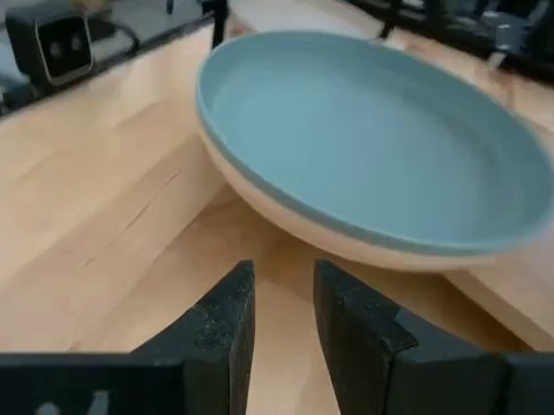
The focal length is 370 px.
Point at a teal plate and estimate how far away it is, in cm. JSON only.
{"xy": [366, 138], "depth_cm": 23.3}
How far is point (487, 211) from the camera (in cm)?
19.2
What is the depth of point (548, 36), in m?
0.47
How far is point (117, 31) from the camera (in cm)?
32.2
